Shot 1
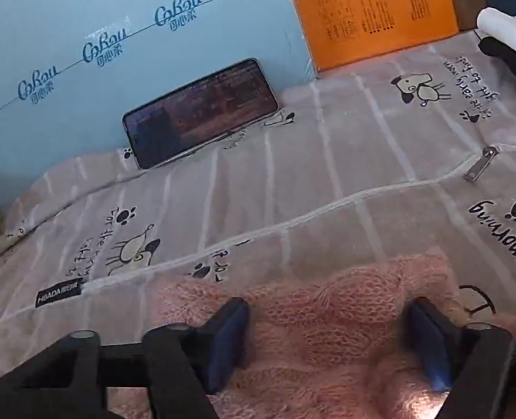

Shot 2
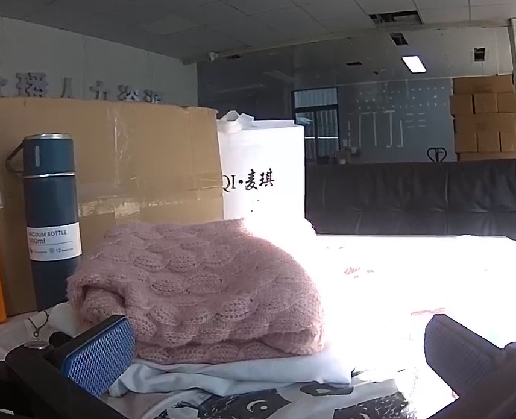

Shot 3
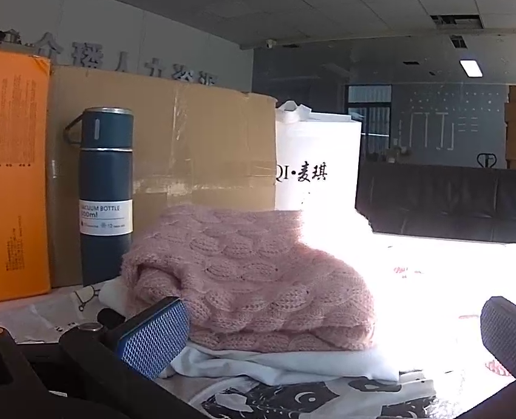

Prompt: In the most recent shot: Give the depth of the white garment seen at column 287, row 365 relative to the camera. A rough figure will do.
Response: 31 cm

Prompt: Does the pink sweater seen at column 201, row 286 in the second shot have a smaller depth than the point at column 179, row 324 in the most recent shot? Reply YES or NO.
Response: NO

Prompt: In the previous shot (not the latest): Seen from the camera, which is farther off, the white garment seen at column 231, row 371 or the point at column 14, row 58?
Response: the point at column 14, row 58

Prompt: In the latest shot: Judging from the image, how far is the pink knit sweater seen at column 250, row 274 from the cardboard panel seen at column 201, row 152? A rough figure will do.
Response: 37 cm

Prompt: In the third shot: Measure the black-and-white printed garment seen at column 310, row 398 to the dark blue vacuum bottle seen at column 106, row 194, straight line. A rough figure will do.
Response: 33 cm

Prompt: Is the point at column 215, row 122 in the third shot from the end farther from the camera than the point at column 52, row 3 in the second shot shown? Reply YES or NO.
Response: NO

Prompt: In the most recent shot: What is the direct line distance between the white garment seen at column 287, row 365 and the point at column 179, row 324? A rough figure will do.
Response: 20 cm

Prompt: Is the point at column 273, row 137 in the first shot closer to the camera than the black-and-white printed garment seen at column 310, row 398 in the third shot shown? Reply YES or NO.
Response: NO

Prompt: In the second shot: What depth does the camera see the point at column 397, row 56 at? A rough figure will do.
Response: 525 cm

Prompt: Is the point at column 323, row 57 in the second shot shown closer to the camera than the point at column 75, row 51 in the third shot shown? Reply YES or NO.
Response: NO

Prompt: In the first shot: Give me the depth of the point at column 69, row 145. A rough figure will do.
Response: 46 cm

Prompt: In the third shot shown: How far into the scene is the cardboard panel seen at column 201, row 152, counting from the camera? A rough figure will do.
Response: 68 cm

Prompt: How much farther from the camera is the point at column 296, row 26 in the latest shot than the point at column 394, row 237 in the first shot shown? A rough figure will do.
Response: 502 cm

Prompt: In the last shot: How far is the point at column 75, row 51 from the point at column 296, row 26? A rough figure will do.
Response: 264 cm

